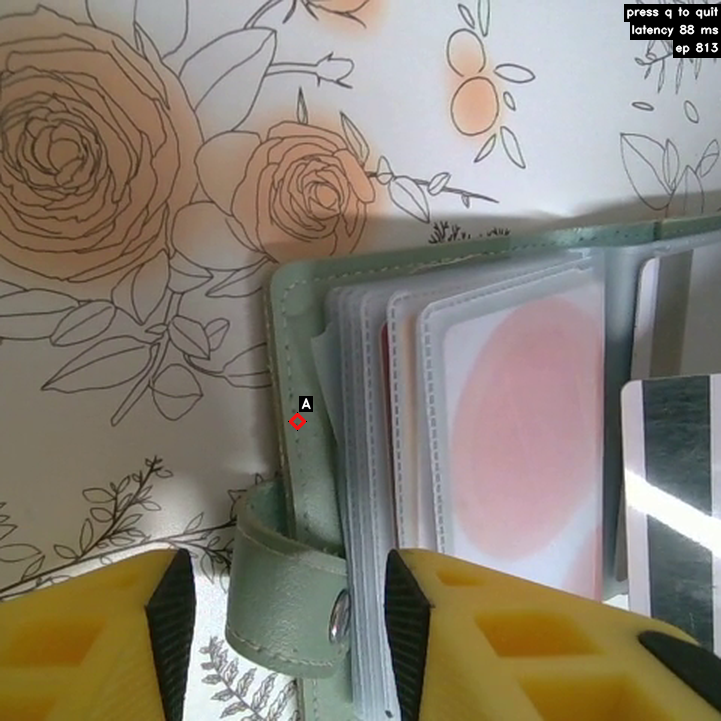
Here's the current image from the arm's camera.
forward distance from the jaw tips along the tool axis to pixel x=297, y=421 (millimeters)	27
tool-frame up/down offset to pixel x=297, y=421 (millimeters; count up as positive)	12
